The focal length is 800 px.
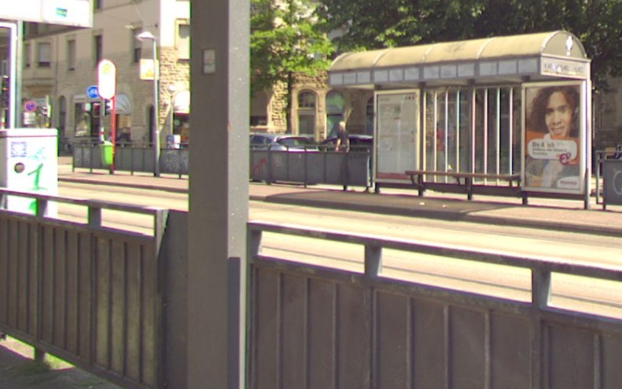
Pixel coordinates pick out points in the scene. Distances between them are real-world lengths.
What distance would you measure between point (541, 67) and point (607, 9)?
36.3ft

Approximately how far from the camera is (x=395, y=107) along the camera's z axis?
640 inches

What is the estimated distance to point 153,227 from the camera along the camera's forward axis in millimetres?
13302

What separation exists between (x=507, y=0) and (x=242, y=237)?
709 inches

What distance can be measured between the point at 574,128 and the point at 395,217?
3.37 metres

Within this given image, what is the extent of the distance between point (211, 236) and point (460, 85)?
5513 mm

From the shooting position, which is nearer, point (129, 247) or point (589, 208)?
point (129, 247)

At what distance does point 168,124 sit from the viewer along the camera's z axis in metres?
45.6

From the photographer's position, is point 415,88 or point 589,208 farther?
point 415,88

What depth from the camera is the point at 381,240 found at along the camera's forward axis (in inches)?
433

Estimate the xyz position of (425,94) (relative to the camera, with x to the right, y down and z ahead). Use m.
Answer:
(2.28, -1.93, 15.80)

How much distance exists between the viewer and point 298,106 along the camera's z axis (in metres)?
46.3

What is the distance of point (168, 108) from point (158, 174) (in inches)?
867

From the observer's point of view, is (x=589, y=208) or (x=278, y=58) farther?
(x=278, y=58)

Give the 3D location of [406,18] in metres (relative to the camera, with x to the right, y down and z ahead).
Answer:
(3.47, -6.28, 29.01)

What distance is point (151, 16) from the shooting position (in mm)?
45803

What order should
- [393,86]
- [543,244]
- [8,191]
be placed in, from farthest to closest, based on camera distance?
[393,86] > [543,244] > [8,191]

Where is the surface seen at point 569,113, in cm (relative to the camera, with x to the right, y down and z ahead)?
(432, -129, 1295)

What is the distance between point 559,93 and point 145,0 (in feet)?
121

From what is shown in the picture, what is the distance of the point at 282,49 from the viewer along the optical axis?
133ft

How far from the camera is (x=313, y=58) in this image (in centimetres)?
4604

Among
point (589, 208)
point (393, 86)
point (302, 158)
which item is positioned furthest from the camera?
point (302, 158)

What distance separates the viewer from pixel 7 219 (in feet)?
17.4
